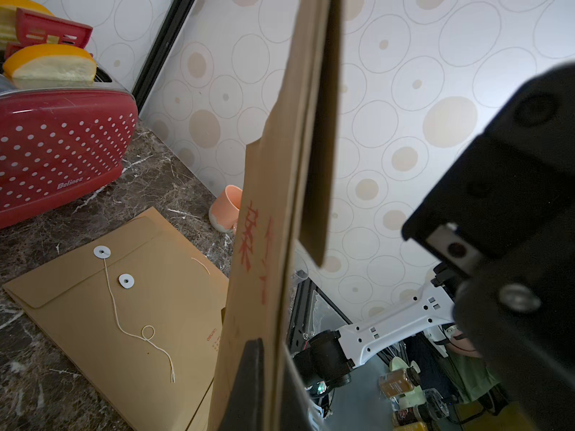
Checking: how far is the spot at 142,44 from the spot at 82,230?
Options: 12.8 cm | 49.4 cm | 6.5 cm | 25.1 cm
49.4 cm
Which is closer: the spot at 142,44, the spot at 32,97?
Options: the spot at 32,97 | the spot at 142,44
the spot at 32,97
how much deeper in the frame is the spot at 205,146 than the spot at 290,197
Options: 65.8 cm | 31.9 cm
65.8 cm
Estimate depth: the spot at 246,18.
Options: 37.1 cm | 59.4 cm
59.4 cm
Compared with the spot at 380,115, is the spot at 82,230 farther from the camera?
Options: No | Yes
No
